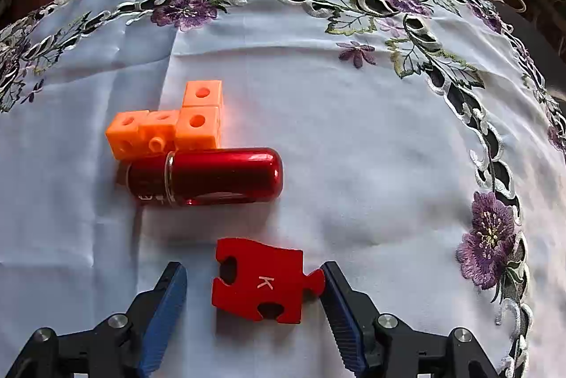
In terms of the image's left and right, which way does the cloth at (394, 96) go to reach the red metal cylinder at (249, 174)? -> left
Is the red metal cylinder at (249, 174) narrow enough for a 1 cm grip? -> no
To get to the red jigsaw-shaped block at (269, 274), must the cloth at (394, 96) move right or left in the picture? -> left
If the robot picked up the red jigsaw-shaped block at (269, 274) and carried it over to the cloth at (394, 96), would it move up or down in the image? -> up
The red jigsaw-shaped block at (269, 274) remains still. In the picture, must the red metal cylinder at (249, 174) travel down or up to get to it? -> down
